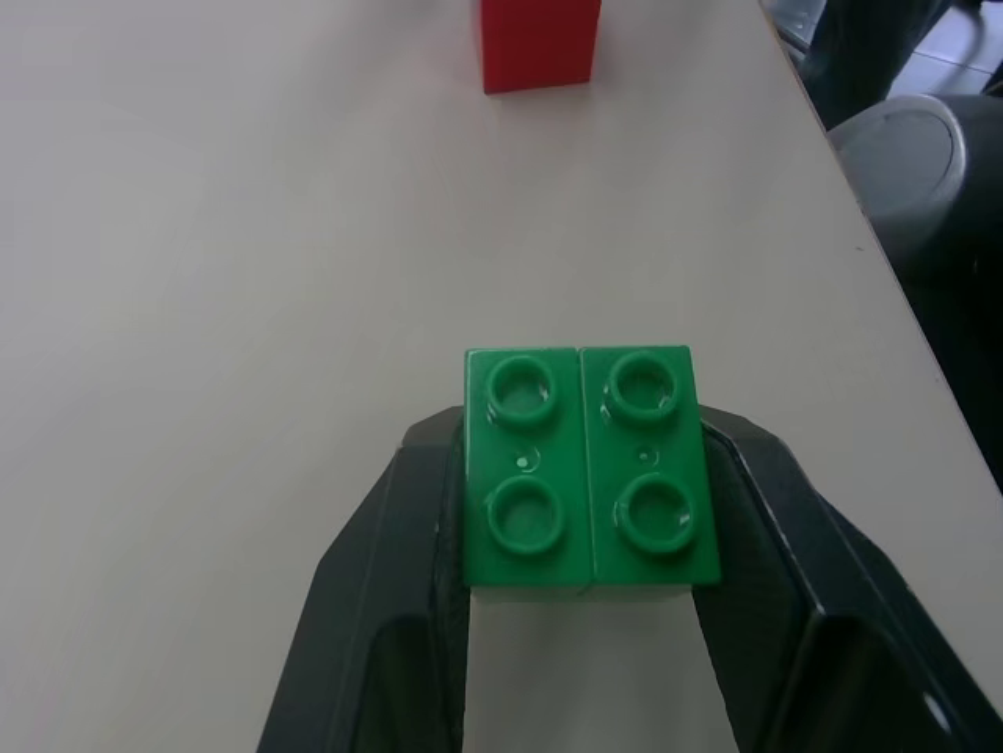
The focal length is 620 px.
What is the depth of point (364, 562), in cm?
6.4
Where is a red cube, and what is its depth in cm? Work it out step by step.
Position in the image: (536, 41)
Edge pixels: (480, 47), (594, 47)
Size in pixels = 594 - 480 = 114 px
Real size ≈ 3.0 cm
Depth = focal length · real size / size in pixels = 620 · 3.0 / 114 = 16.3 cm
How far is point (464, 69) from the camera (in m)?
0.172
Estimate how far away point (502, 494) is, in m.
0.077
